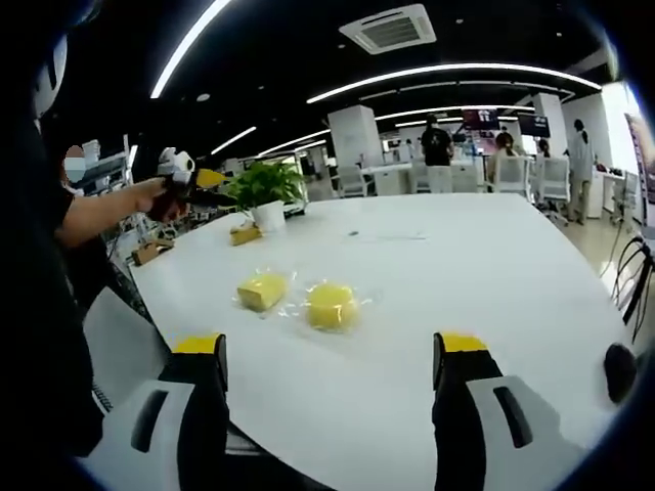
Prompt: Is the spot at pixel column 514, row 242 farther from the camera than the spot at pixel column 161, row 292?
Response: No.

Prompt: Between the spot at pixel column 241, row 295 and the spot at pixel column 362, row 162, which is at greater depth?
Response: spot at pixel column 362, row 162

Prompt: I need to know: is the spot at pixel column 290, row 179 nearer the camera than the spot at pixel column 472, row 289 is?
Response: No.

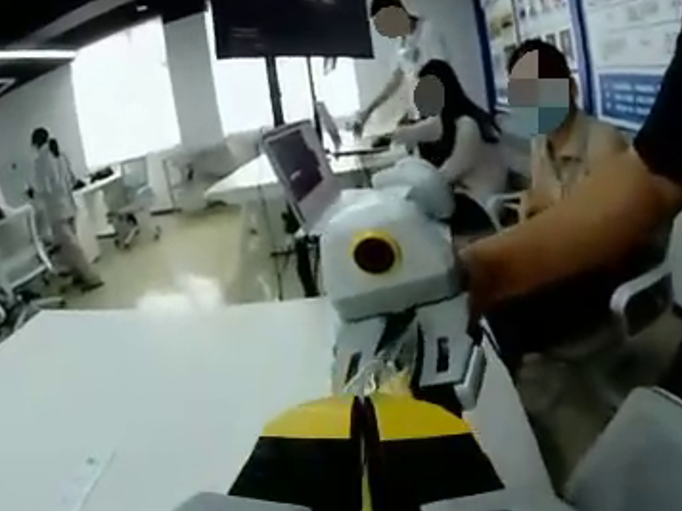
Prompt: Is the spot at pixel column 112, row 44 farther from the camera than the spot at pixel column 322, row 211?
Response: Yes.

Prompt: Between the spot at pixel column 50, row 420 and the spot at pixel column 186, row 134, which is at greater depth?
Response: spot at pixel column 186, row 134

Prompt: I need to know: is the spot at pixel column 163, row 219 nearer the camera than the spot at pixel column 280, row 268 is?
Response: No.

